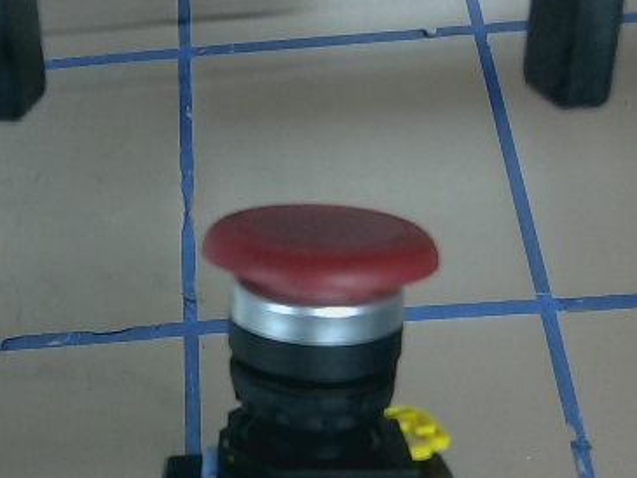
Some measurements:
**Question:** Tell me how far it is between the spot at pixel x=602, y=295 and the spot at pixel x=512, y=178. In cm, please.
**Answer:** 10.3 cm.

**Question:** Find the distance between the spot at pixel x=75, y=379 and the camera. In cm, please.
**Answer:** 52.9 cm.

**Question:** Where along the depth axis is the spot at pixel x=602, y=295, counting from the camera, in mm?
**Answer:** 565 mm.

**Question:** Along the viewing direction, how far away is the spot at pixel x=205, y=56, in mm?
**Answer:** 648 mm.

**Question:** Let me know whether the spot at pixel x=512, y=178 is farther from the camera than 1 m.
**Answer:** Nope.

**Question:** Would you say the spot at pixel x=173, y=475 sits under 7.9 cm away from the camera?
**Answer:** Nope.

